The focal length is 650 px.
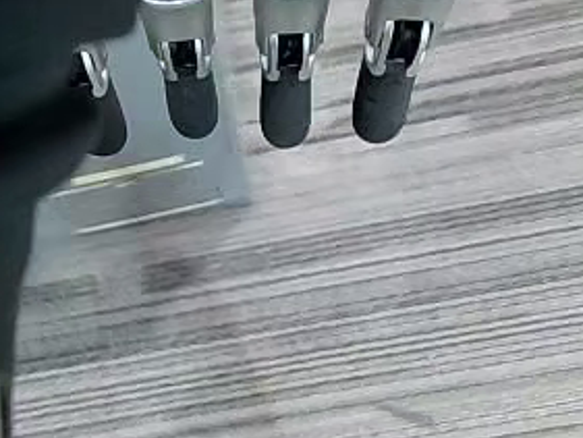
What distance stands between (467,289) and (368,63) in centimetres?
46.6

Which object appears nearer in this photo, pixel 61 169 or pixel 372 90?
pixel 61 169

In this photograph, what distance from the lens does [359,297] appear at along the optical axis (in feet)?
1.969

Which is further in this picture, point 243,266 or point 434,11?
point 243,266

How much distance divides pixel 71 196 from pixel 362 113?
17.93 inches

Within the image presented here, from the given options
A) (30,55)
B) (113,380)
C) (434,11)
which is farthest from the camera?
(113,380)

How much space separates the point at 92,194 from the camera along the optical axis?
58.5cm

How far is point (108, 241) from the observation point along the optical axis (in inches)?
24.08

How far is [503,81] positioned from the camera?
2.162ft

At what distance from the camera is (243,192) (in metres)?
0.625

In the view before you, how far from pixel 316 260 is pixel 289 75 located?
1.424 ft

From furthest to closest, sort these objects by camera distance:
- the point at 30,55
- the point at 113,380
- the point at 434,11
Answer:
the point at 113,380, the point at 434,11, the point at 30,55

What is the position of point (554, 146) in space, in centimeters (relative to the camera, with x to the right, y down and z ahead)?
(24.5, -6.7, 64.0)

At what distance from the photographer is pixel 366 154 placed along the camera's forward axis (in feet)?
2.092

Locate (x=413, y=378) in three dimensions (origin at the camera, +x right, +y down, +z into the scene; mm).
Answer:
(107, 142, 581)

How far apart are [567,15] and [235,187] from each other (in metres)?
0.369

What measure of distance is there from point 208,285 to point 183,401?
108 millimetres

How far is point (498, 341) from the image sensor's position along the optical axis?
59.0 centimetres

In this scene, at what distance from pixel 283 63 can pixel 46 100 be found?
0.403ft

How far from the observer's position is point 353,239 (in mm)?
615

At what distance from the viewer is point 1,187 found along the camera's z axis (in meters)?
0.058

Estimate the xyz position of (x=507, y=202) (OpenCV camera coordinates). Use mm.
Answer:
(198, -15, 625)

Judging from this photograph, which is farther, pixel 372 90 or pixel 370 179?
pixel 370 179
